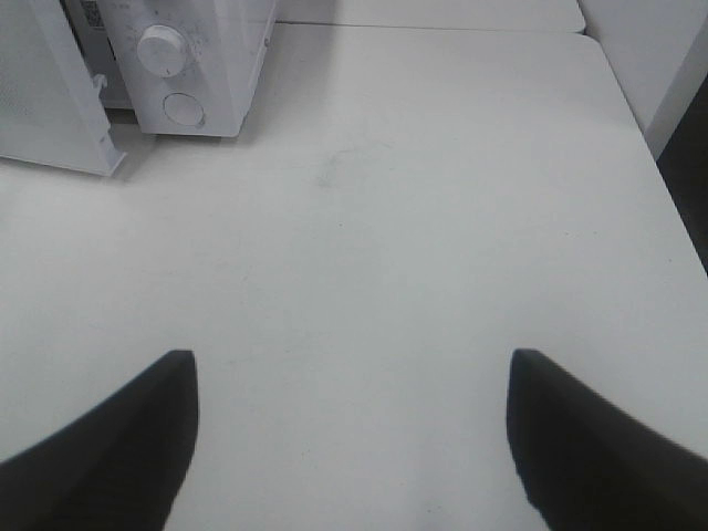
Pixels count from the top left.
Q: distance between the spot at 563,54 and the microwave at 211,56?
The actual distance between the spot at 563,54 and the microwave at 211,56 is close to 41.2 centimeters.

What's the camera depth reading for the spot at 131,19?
The spot at 131,19 is at a depth of 43.7 centimeters.

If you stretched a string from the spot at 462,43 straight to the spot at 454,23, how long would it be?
Straight-line distance, the spot at 462,43 to the spot at 454,23: 4.5 centimeters.

